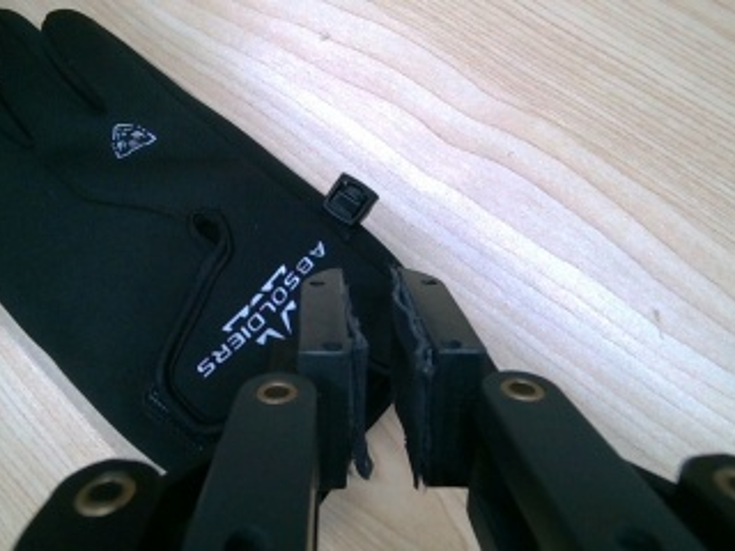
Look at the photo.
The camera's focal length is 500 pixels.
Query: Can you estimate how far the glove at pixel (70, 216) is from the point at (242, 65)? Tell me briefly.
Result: Best guess: 96 mm.
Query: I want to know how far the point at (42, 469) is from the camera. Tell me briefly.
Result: Looks like 159 mm.
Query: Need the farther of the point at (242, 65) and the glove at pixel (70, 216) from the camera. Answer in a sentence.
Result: It's the point at (242, 65).
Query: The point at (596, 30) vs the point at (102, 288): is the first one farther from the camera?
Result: yes
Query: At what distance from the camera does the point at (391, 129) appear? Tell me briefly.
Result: Depth: 197 mm.
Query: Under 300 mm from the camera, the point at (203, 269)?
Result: yes
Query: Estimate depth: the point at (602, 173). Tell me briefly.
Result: Looks like 193 mm.
